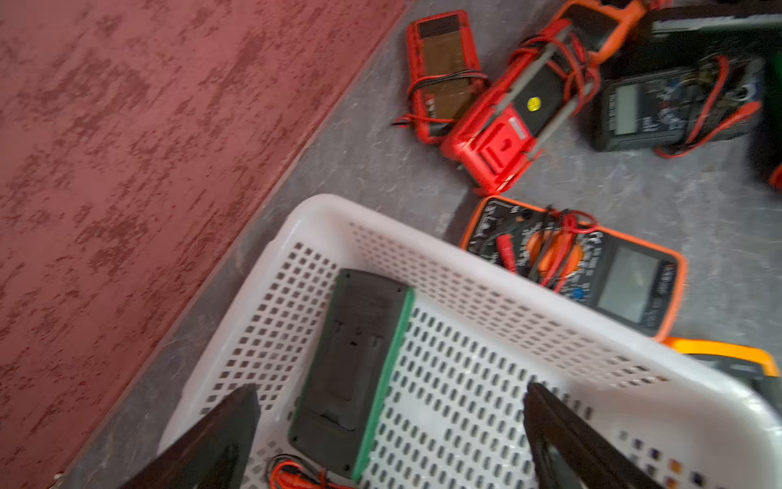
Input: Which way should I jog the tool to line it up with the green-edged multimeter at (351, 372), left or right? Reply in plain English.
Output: In this image, the green-edged multimeter at (351, 372) sits on the gripper's left.
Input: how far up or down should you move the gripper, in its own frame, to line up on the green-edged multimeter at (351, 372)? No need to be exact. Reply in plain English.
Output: The up/down move of the end effector in its own frame that lines it up with the green-edged multimeter at (351, 372) is 134 millimetres down.
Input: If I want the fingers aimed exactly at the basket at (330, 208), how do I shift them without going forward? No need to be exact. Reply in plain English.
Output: The end effector points straight at the basket at (330, 208) after shifting 52 millimetres left and 2 millimetres up.
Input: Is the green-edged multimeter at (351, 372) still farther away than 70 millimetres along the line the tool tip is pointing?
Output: yes
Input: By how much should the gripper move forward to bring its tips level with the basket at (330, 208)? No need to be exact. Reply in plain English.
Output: Counting only the direction the gripper points, the basket at (330, 208) is ahead of the jaw tips by 173 millimetres.
